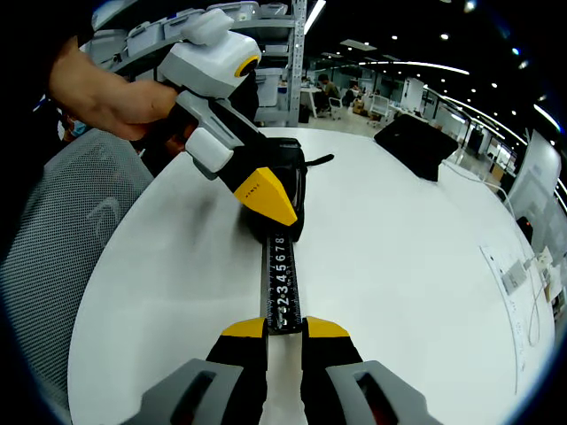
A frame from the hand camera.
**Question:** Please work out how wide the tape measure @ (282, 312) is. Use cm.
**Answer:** 2.1 cm

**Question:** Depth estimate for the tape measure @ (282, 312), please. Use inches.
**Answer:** 4.5 in

